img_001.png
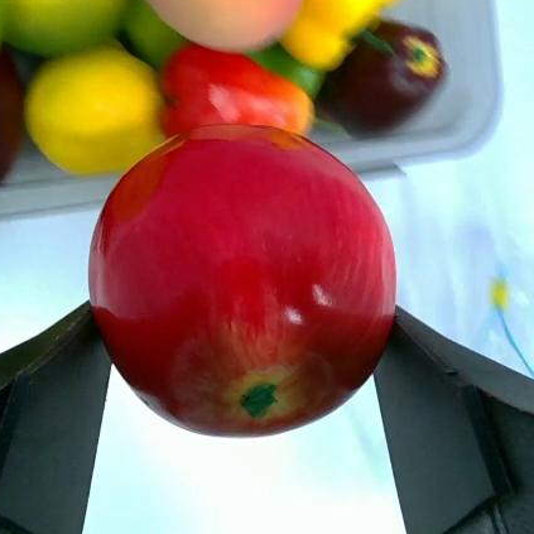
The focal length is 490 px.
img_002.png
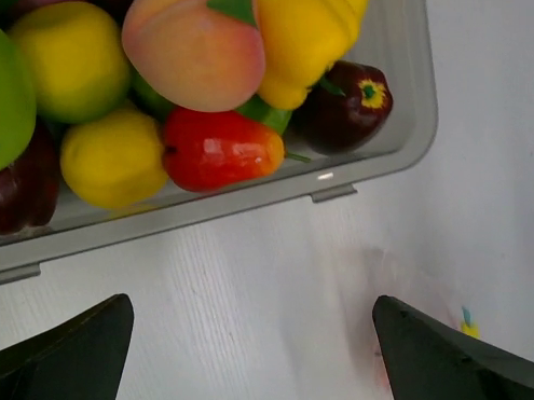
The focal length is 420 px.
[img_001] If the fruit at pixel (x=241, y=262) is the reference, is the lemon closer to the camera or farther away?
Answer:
farther
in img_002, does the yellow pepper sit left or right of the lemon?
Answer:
right
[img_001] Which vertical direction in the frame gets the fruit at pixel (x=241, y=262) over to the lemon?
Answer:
up
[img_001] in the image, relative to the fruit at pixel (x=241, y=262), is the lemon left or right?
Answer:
left
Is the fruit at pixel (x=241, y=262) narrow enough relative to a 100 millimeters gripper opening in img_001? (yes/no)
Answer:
yes
